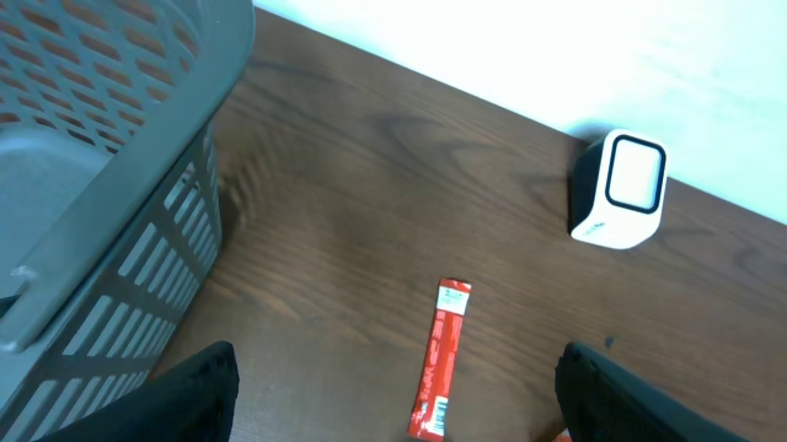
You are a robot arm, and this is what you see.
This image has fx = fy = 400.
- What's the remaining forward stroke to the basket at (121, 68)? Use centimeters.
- 19.4 centimeters ahead.
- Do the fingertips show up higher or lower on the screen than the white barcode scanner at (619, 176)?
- The fingertips are lower in the photo.
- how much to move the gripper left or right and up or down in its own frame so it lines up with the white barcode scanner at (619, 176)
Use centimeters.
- The alignment correction needed for the white barcode scanner at (619, 176) in gripper coordinates is 25.3 centimeters to the right and 8.1 centimeters down.
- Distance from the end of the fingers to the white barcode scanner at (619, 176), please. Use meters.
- About 0.448 meters from the white barcode scanner at (619, 176).
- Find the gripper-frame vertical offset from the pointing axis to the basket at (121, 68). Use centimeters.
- The TCP, moving up or down in the gripper's frame to center on the basket at (121, 68), needs to go 4.9 centimeters up.
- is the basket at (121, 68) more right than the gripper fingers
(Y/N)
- N
